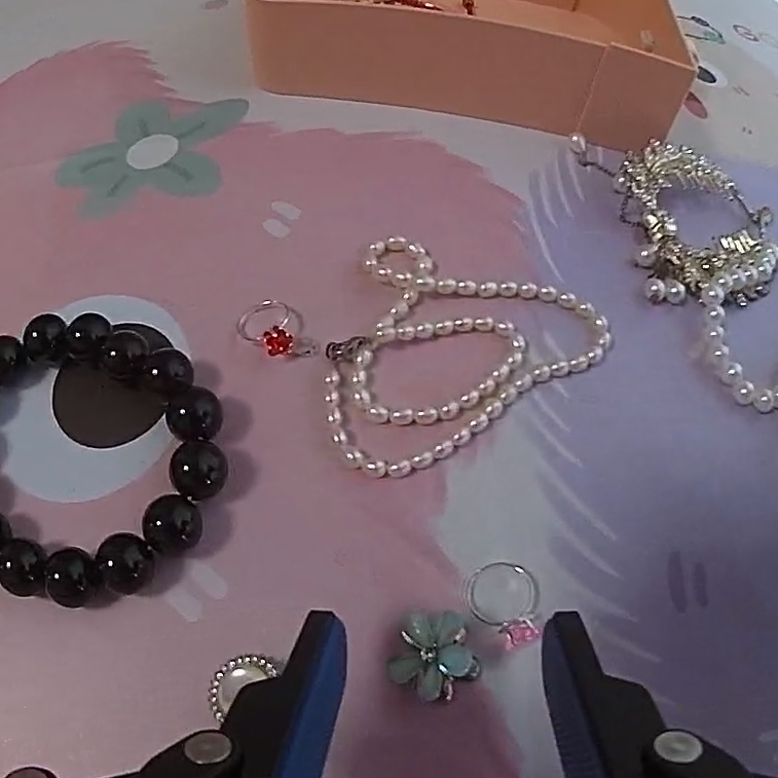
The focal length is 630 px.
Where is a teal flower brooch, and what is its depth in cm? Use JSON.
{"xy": [435, 658], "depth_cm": 15.0}
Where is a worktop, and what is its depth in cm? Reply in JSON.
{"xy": [89, 703], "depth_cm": 13.4}
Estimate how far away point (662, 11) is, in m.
0.227
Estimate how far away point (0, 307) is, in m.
0.174
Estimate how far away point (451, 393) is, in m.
0.181
